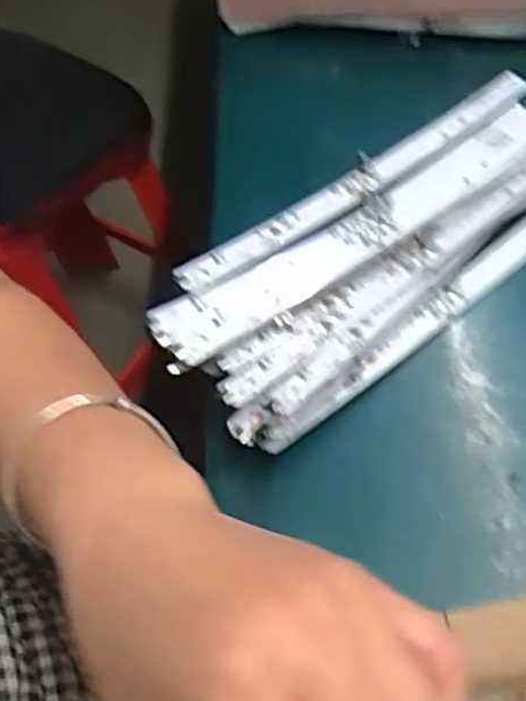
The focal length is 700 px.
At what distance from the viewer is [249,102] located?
2.023 feet

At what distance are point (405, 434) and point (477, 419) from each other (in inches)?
1.47

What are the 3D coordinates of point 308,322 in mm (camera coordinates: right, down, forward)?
(26, -11, 364)

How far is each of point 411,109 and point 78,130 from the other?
0.523m

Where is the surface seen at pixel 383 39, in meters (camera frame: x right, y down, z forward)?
(0.094, -0.220, 0.561)

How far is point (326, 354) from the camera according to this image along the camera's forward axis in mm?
342

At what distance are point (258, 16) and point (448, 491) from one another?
408 millimetres

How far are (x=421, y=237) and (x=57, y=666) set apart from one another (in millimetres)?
293

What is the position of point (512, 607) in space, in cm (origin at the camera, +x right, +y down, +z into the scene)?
(10.7, 10.9, 27.1)

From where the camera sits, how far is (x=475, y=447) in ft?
1.076

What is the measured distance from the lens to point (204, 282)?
0.402 meters

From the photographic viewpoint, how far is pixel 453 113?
19.21 inches

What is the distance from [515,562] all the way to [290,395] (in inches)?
4.98

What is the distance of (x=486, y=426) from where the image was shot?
33.7cm

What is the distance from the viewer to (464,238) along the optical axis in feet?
1.287

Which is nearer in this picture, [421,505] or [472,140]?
[421,505]

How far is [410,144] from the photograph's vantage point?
47.9 centimetres

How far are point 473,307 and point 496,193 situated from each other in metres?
0.070

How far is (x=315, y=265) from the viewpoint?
38.9 centimetres
